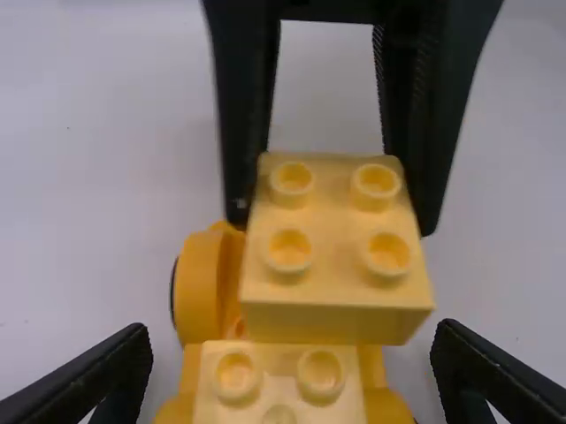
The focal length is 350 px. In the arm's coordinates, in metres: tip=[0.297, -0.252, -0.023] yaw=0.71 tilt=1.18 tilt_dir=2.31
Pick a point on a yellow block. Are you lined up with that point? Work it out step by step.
Yellow block: pixel (334, 268)
Going straight down, the gripper lands at: (292, 340)
Error right in the picture ≈ 0.012 m
Error up in the picture ≈ -0.003 m
Picture right, in the arm's axes = (cos(yaw), sin(yaw)) = (cos(0.71), sin(0.71)) = (0.758, 0.652)
Picture up, in the arm's axes = (-sin(yaw), cos(yaw)) = (-0.652, 0.758)
Move = error right · picture right + error up · picture up = 0.012 · (0.758, 0.652) + (-0.003) · (-0.652, 0.758) = (0.011, 0.006) m
Target = tip + move = (0.297, -0.252) + (0.011, 0.006) = (0.308, -0.246) m
Distance to move = √(0.011² + 0.006²) = 0.013 m
Lined up (within 0.02 m)? 0.013 < 0.02, so yes
